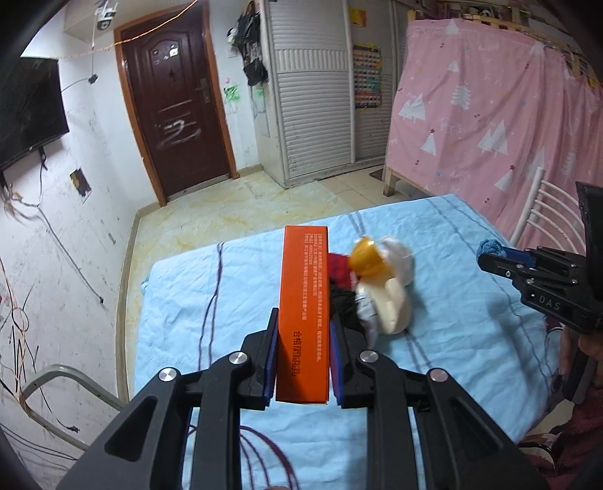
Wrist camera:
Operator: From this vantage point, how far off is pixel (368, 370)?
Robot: Approx. 7.0 cm
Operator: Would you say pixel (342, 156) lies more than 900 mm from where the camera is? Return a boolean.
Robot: True
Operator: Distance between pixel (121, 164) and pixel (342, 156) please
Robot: Approx. 217.1 cm
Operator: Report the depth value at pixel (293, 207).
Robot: Approx. 177.9 cm
